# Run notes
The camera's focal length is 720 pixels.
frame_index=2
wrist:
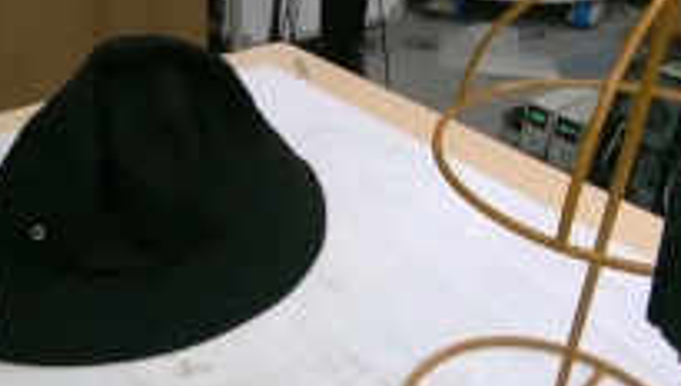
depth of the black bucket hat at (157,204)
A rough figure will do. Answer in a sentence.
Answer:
The estimated depth of the black bucket hat at (157,204) from the camera is 47 centimetres.
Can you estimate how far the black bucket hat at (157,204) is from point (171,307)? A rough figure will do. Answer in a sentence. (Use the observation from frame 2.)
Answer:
The distance from point (171,307) to the black bucket hat at (157,204) is 7 centimetres.
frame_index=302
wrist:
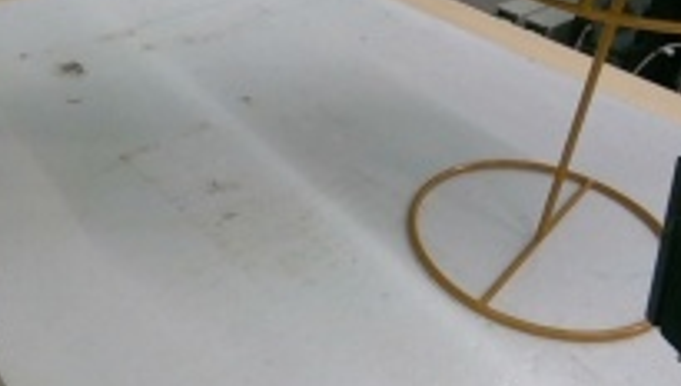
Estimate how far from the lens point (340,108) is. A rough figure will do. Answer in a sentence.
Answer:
Along the camera's viewing axis, point (340,108) is 57 centimetres out.
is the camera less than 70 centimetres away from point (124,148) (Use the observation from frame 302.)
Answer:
yes
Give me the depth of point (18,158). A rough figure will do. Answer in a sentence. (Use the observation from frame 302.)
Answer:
The camera is separated from point (18,158) by 48 centimetres.
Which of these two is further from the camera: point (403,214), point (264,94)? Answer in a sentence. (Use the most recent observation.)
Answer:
Seen from the camera, of point (403,214) and point (264,94) the further one is point (264,94).
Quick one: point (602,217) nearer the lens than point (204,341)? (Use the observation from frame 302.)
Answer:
no
